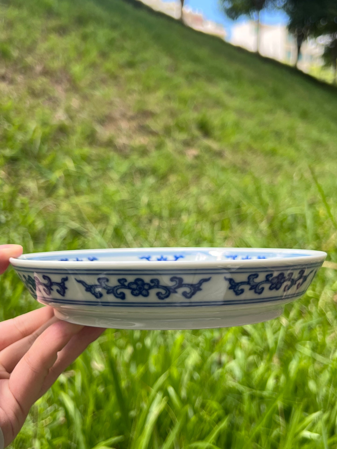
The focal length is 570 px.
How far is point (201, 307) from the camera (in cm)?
33.3
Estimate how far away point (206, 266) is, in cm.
31.8
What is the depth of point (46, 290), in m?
0.354
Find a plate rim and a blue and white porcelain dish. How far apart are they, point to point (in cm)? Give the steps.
Plate rim: pixel (171, 264), depth ≈ 31.7 cm
Blue and white porcelain dish: pixel (167, 285), depth ≈ 32.3 cm
Offset in the image plane ≈ 1.3 cm
Depth offset = 32.3 − 31.7 = 0.6 cm
Distance = √(offset in the image plane² + depth offset²) = √(1.3² + 0.6²) = 1.4 cm
